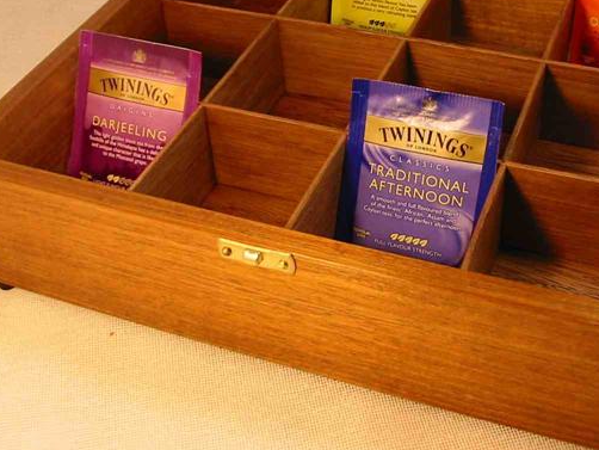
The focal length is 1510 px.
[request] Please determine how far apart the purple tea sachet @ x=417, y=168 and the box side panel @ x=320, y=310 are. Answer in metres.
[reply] 0.085 m
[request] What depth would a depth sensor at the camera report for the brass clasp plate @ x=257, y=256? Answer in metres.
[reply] 0.593 m
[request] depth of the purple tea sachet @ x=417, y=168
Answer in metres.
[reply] 0.652 m
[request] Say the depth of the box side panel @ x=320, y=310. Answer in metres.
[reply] 0.601 m
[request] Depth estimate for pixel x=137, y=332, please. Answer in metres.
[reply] 0.655 m
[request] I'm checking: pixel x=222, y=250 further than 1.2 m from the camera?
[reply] No
